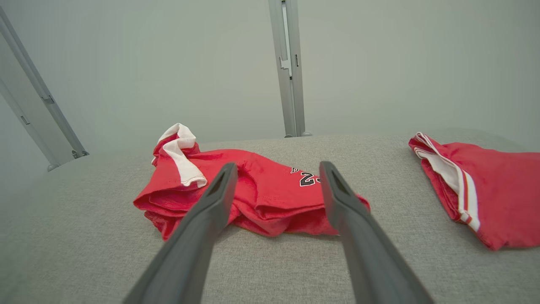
### How far into the scene is the spot at pixel column 383, row 32, counting from the camera? Tell me briefly.
22.4in.

### If I'm looking through this camera, how far away is the spot at pixel column 492, row 134? Tell me briefly.
That's 15.0in.

### Please verify whether the lens is less than 30in from the spot at pixel column 67, row 236.
yes

### Who's closer to the camera, the spot at pixel column 227, row 245 or the spot at pixel column 41, row 99? Tell me briefly.
I'd say the spot at pixel column 227, row 245.

### Say the depth of the spot at pixel column 81, row 48. Tell me briefly.
Around 28.1in.

### Could you estimate how far the spot at pixel column 488, row 198 is from the camera? Tell me briefly.
8.2in.

